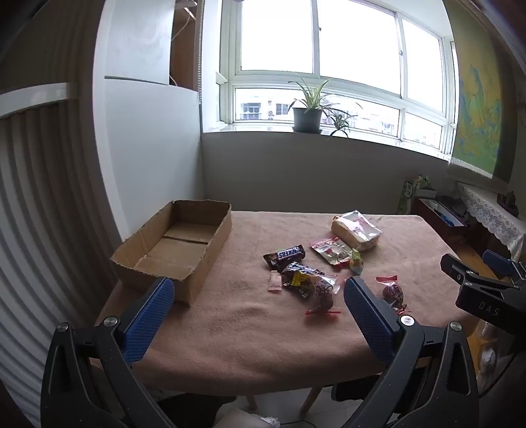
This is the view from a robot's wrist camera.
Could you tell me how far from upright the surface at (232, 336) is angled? Around 90°.
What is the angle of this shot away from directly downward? Around 62°.
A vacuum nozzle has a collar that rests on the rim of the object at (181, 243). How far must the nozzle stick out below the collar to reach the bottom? Around 6.0cm.
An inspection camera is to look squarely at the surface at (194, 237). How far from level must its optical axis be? Around 88°.
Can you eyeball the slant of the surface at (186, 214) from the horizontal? Around 81°.
